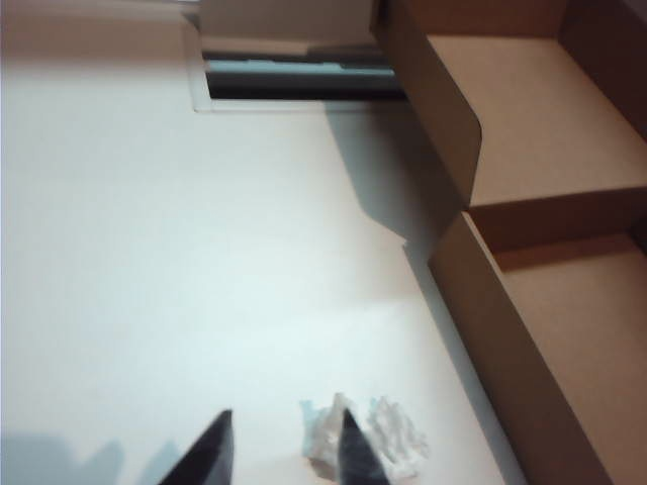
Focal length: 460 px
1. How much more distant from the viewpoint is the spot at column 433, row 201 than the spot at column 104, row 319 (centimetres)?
10.8 centimetres
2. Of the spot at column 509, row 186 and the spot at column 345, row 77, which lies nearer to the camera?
The spot at column 509, row 186
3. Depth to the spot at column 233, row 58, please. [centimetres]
40.8 centimetres
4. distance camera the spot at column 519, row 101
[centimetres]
36.0 centimetres
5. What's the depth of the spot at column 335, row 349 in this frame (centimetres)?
27.6 centimetres
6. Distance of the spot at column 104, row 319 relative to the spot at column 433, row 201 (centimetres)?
24.5 centimetres
